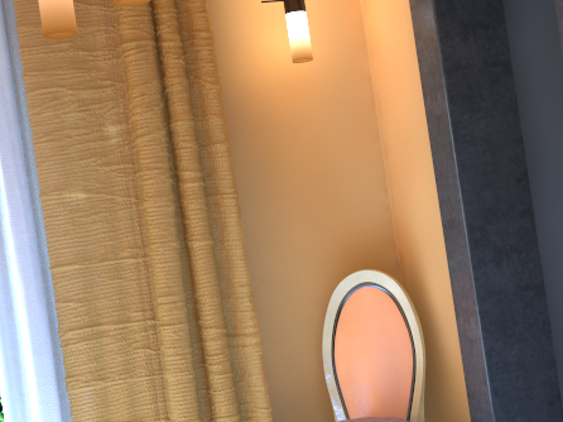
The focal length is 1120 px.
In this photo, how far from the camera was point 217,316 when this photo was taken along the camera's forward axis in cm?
443

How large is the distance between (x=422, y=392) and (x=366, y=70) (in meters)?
1.42

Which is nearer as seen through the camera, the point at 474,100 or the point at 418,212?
the point at 474,100

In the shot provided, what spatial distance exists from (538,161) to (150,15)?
161 centimetres

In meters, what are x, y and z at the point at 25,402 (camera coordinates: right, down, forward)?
(-0.97, 0.73, 4.37)

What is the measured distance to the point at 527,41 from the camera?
405cm

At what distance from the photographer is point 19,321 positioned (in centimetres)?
434

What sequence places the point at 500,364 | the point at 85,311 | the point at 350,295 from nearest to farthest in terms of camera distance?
the point at 500,364 → the point at 85,311 → the point at 350,295

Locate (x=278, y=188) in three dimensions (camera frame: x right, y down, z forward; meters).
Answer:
(-0.01, -0.09, 4.76)

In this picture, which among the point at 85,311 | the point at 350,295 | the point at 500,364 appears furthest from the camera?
the point at 350,295

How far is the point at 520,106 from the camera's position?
416 centimetres

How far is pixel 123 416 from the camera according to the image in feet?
14.4

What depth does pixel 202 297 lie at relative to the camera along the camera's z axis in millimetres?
4430

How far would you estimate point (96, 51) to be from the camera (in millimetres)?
4443

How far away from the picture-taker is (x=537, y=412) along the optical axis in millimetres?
4132

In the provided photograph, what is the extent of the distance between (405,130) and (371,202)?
401 mm

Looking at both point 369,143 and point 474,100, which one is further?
point 369,143

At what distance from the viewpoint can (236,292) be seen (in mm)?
4501

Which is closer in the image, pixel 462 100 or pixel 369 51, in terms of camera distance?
pixel 462 100

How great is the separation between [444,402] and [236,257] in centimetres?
106

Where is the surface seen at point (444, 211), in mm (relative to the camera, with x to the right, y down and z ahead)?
(627, 2, 4255)

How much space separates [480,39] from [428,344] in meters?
1.33

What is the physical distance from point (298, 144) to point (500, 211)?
103 centimetres
